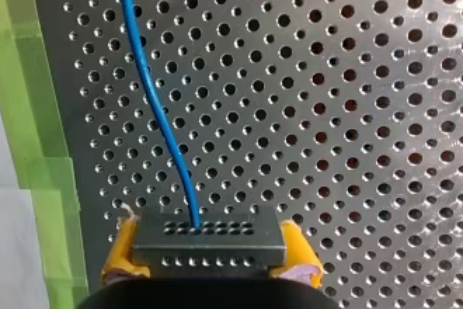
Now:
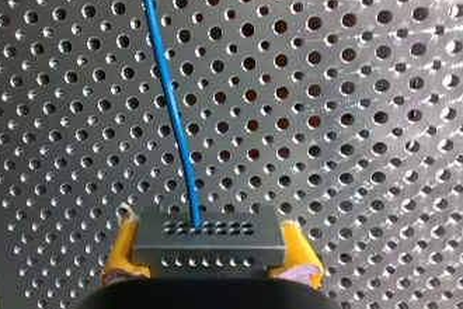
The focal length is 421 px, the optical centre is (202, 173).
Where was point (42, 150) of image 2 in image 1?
[148, 189]
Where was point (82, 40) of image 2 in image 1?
[190, 88]
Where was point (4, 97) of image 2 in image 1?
[115, 141]
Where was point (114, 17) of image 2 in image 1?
[221, 67]
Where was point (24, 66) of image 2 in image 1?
[135, 113]
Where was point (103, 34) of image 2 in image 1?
[210, 83]
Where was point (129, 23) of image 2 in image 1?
[235, 72]
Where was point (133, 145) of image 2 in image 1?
[235, 182]
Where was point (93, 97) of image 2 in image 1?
[198, 139]
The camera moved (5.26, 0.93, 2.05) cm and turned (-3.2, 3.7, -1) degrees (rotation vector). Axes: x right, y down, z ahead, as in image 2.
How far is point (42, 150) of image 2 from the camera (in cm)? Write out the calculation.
Same point in image 1: (148, 189)
Lens distortion: small
Corrected for the turn = (148, 189) rotated by (3.2, -3.7, 1) degrees = (120, 164)
Disparity in x = 120 - 42 = 78 px
Pixels from centre = 120 - 202 = -82 px
Depth = (focal length * move right - pixels from centre * move ahead) / disparity = (421 * 5.26 - (-82) * 2.05) / 78 = (2214.46 - (-168.1)) / 78 = 2382.56 / 78 = 30.5 cm
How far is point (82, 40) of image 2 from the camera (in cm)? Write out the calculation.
Same point in image 1: (190, 88)
Lens distortion: small
Corrected for the turn = (190, 88) rotated by (3.2, -3.7, 1) degrees = (164, 62)
Disparity in x = 164 - 82 = 82 px
Pixels from centre = 164 - 202 = -38 px
Depth = (focal length * move right - pixels from centre * move ahead) / disparity = (421 * 5.26 - (-38) * 2.05) / 82 = (2214.46 - (-77.9)) / 82 = 2292.36 / 82 = 28.0 cm
